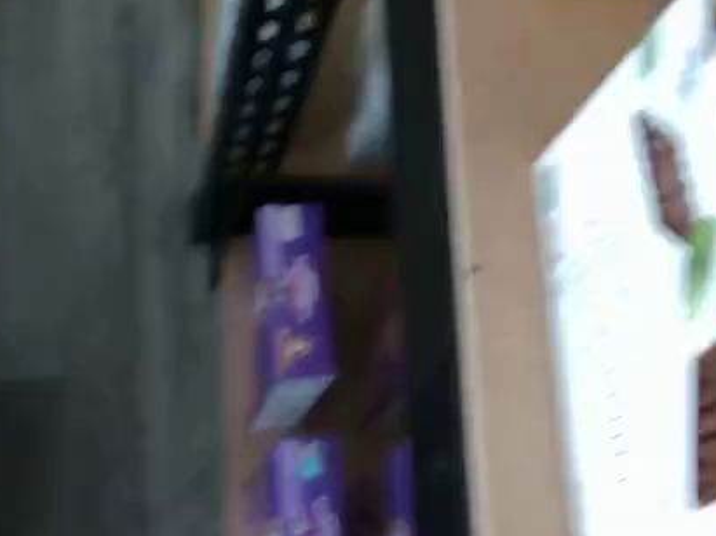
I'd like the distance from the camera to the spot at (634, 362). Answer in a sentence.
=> From where the picture was taken, the spot at (634, 362) is about 0.271 metres away.
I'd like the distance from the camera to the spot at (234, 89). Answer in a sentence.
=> From where the picture was taken, the spot at (234, 89) is about 0.790 metres away.
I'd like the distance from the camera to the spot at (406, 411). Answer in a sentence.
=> From where the picture was taken, the spot at (406, 411) is about 0.371 metres away.
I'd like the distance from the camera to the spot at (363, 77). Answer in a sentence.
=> From where the picture was taken, the spot at (363, 77) is about 0.986 metres away.
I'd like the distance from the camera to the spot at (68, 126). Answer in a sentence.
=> From where the picture was taken, the spot at (68, 126) is about 1.095 metres away.
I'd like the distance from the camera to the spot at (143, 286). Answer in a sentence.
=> From where the picture was taken, the spot at (143, 286) is about 1.052 metres away.
